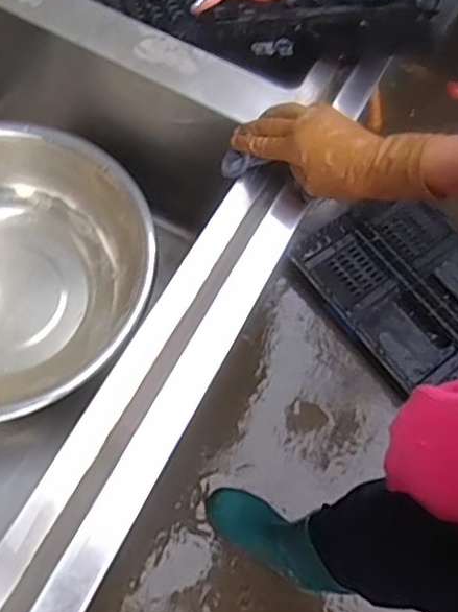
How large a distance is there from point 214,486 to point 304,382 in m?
0.267

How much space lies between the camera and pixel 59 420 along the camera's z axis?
0.764 meters

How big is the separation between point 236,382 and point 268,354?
0.089m

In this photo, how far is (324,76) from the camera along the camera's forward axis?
2.226 feet

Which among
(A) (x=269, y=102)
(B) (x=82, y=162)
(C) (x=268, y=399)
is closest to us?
(A) (x=269, y=102)

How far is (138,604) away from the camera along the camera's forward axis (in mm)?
1118

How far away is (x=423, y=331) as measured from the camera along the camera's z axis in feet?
4.565

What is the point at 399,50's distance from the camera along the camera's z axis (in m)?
0.638

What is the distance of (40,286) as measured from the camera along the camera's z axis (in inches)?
30.23

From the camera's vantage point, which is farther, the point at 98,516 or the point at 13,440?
the point at 98,516

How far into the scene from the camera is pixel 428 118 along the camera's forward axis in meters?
1.785

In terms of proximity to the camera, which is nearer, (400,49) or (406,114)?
(400,49)

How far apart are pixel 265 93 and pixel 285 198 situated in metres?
0.126

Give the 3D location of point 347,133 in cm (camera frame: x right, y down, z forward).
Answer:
(10.4, -15.1, 54.4)

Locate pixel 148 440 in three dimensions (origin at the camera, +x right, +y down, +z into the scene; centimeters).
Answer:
(-15.0, 24.1, 122.6)

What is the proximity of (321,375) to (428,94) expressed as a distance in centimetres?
88.9

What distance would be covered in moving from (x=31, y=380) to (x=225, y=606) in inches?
24.28

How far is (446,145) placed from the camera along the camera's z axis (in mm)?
492

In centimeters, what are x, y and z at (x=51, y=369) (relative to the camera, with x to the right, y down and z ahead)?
(-20.2, 6.9, 73.4)

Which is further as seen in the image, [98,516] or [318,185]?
[98,516]

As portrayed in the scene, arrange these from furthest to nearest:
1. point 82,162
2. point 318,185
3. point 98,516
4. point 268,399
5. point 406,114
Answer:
point 406,114 → point 268,399 → point 98,516 → point 82,162 → point 318,185

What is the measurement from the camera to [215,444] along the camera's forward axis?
4.131 feet

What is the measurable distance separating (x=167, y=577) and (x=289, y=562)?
8.30 inches
